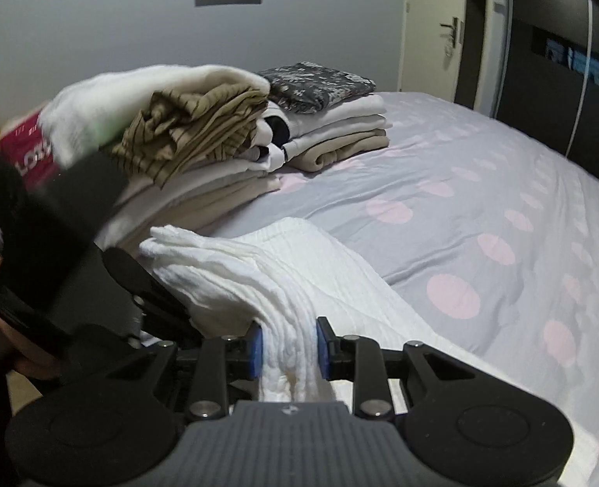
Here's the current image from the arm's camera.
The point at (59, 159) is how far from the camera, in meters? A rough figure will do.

0.22

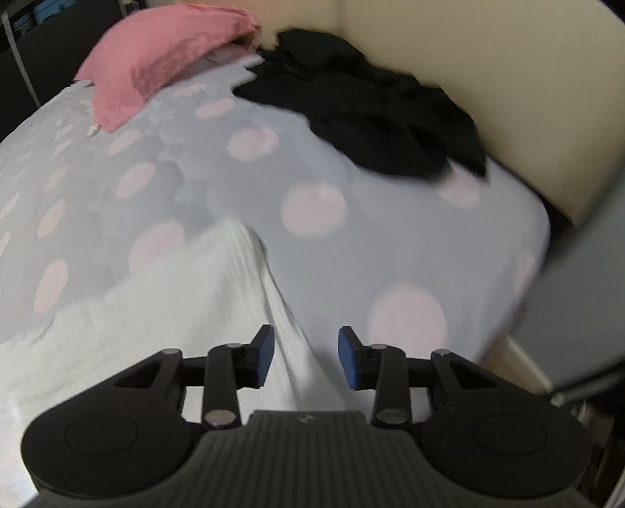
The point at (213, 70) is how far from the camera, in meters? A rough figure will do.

0.54

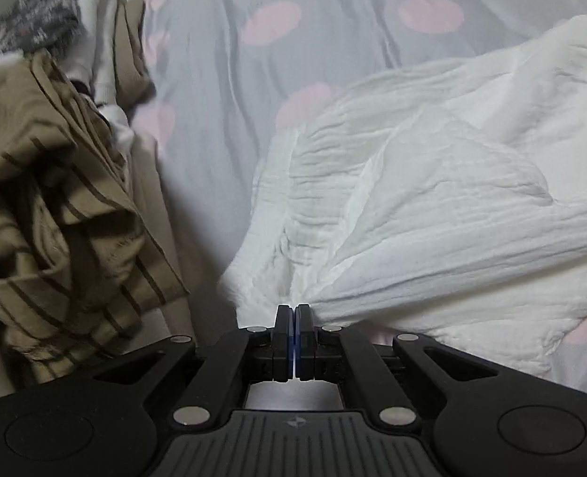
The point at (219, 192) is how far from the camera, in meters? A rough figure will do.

0.28

